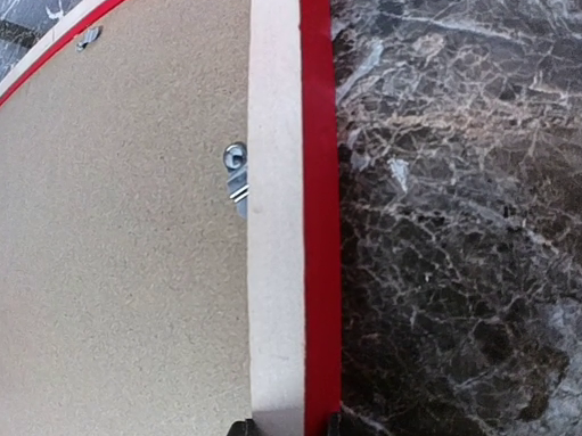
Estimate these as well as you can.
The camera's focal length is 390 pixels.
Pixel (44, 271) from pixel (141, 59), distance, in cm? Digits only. 11.4
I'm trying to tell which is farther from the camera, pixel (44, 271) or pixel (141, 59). pixel (44, 271)
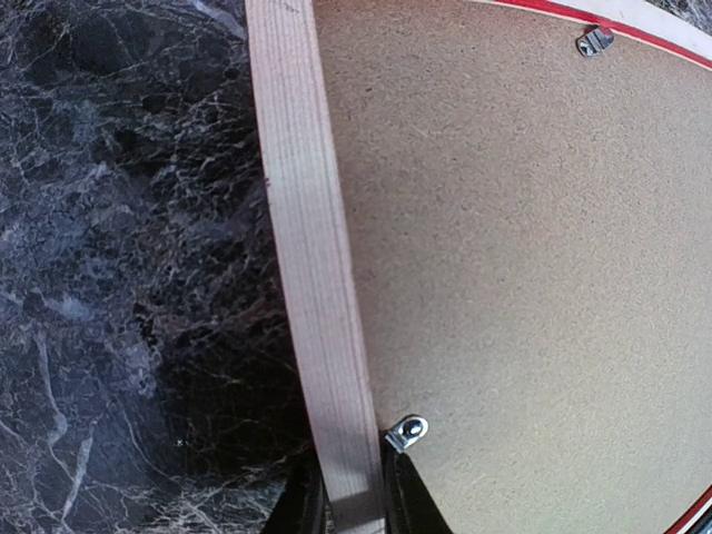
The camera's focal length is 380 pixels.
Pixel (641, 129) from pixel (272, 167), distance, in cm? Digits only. 14.0
